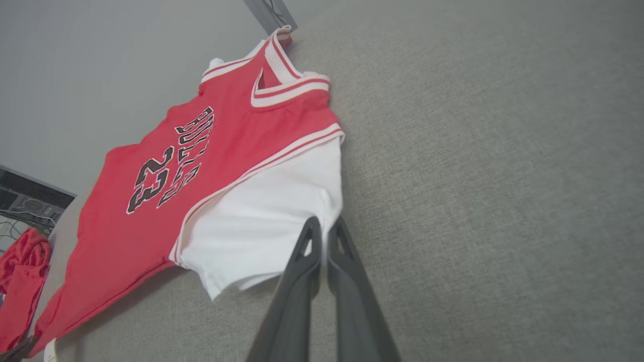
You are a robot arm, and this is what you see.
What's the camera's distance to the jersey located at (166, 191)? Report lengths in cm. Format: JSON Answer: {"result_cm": 25.8}
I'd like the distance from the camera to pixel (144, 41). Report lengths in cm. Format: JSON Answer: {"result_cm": 55.8}
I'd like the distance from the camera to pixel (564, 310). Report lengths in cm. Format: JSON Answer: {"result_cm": 9.4}
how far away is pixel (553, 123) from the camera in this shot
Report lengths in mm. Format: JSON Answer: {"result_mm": 124}
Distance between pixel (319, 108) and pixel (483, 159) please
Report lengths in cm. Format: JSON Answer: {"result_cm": 12.4}
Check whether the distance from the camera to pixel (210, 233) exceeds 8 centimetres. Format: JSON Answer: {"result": true}
